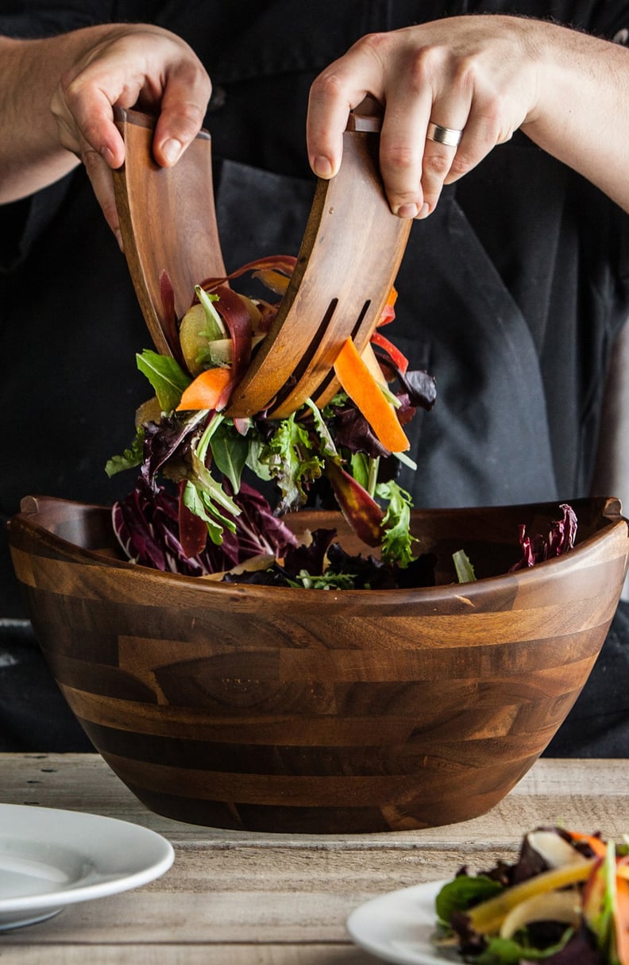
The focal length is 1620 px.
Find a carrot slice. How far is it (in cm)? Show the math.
Pixel: (369, 398)
Opposite edges: (341, 349), (400, 452)
Size in pixels = √((400 - 341)² + (452 - 349)²) = 119 px
Physical size ≈ 5.7 cm
Depth = focal length · physical size / size in pixels = 1620 · 5.7 / 119 = 77.6 cm
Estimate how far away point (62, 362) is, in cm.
110.8
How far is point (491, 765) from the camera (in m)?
0.70
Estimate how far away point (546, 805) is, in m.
0.76
